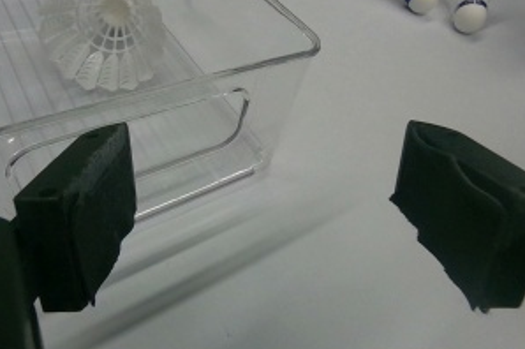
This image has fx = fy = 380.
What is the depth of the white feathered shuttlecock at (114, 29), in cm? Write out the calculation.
Physical size ≈ 7.0 cm
Edges: (39, 29), (162, 29)
Apparent size = 162 − 39 = 123 px
Depth = focal length × physical size ÷ apparent size = 380 × 7.0 ÷ 123 = 21.6 cm
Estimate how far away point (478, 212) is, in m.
0.076
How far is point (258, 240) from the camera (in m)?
0.180
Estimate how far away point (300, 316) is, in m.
0.161
